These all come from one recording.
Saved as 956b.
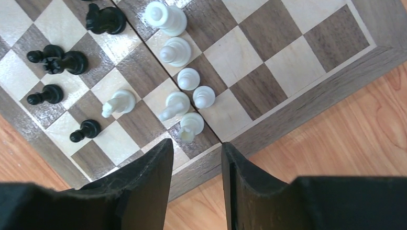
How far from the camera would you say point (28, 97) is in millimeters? 159
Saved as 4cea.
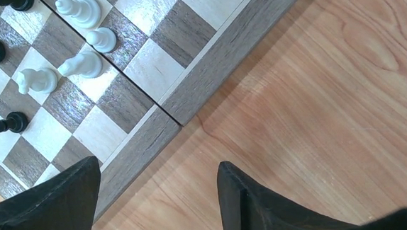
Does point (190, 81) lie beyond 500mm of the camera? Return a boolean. False
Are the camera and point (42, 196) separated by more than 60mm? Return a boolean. True
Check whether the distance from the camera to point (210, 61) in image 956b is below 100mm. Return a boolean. False
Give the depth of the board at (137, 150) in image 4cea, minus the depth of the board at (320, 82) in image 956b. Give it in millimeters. 52
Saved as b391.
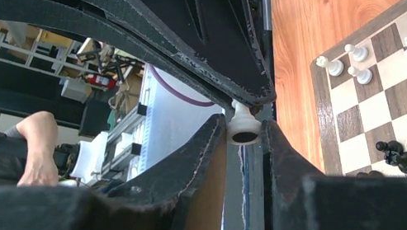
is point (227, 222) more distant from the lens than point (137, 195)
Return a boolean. True
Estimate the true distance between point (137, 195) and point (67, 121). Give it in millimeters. 4304
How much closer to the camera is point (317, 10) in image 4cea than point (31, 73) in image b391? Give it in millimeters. 3995
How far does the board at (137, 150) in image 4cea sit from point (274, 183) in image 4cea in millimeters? 101
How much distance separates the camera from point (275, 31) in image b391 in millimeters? 536
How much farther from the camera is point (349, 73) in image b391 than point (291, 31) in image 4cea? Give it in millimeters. 137
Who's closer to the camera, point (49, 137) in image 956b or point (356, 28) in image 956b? point (356, 28) in image 956b
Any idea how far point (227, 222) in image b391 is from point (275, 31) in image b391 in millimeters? 291
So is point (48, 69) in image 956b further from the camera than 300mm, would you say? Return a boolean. False
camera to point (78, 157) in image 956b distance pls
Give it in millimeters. 197
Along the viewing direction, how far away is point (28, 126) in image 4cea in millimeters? 211
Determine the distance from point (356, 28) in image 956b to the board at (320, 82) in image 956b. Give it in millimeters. 38
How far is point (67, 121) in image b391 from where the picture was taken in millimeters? 4130
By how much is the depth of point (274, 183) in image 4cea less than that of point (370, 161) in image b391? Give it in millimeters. 76
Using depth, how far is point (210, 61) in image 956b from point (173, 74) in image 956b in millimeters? 28
